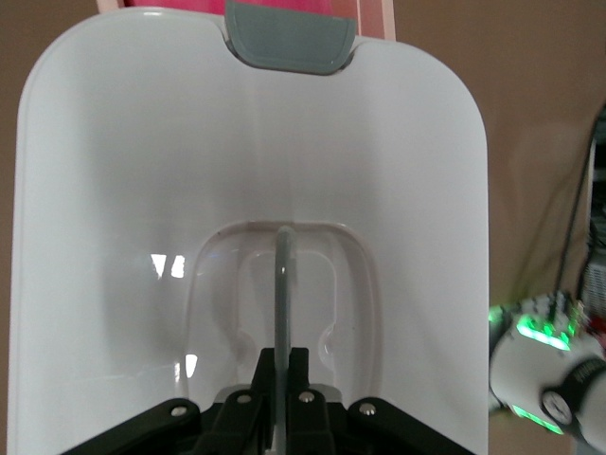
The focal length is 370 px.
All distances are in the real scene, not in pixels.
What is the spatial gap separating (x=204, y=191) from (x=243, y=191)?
0.020 metres

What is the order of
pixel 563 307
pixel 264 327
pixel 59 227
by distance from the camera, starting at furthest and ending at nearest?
1. pixel 563 307
2. pixel 264 327
3. pixel 59 227

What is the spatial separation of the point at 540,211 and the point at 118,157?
2.233 feet

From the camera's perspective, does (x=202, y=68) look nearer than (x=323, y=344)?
Yes

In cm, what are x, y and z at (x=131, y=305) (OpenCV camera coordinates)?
(-8.7, 3.7, 18.1)

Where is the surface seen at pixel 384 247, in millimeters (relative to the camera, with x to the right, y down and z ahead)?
(46, 9, 214)

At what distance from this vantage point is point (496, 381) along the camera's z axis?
614 millimetres

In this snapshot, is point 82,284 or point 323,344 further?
point 323,344

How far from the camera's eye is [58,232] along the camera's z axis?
0.159 m

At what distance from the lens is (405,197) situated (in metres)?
0.211

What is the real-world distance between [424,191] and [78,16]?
330mm

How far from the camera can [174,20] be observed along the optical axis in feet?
0.539

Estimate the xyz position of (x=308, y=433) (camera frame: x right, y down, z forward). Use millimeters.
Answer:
(1, 51, 92)

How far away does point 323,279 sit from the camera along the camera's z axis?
214 millimetres

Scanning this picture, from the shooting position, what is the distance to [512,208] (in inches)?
23.96

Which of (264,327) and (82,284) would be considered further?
(264,327)

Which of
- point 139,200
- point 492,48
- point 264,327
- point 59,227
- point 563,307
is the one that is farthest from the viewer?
point 563,307

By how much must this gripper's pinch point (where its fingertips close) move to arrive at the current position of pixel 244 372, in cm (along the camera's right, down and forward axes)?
(-2.3, 1.3, 3.3)

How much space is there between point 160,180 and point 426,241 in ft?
0.488

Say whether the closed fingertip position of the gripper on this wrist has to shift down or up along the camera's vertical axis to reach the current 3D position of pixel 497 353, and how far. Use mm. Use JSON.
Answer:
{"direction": "down", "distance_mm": 141}

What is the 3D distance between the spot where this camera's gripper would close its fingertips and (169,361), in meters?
0.065

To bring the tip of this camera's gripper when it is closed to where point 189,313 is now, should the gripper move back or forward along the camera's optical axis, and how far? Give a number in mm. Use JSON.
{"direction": "forward", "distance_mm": 30}

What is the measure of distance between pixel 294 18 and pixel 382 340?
17.9 cm

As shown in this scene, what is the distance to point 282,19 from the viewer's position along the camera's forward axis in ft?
0.586

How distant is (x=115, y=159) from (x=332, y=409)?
145 mm

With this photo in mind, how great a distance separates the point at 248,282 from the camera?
0.201m

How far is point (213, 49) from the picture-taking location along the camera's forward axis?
0.175 meters
